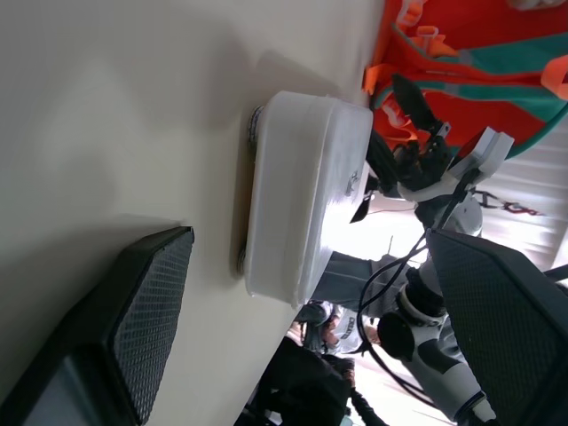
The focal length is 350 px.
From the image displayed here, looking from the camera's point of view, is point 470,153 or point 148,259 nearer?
point 148,259

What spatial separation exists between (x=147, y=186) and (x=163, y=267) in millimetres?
23

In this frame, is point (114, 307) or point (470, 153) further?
point (470, 153)

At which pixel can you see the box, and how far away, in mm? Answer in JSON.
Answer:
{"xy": [302, 196], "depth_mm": 113}

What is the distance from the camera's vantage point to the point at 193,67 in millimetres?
88

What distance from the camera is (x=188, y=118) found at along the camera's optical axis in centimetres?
9.2

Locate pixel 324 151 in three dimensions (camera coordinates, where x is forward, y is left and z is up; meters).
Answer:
(0.105, -0.012, 0.019)

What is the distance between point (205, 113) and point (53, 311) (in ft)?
0.199

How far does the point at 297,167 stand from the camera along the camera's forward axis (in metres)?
0.108

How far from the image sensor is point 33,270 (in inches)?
2.52

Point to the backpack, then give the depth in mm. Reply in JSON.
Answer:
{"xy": [470, 62], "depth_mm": 441}

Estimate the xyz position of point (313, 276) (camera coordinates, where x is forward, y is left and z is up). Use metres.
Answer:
(0.128, -0.011, -0.023)

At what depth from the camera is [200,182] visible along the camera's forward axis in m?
0.104

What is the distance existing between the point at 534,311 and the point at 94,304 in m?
0.077

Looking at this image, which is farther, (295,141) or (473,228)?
(473,228)

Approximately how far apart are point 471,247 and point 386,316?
1.408 ft

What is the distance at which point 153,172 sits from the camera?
87 mm

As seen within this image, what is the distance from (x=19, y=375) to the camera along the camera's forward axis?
67 millimetres

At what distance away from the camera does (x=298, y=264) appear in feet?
0.401
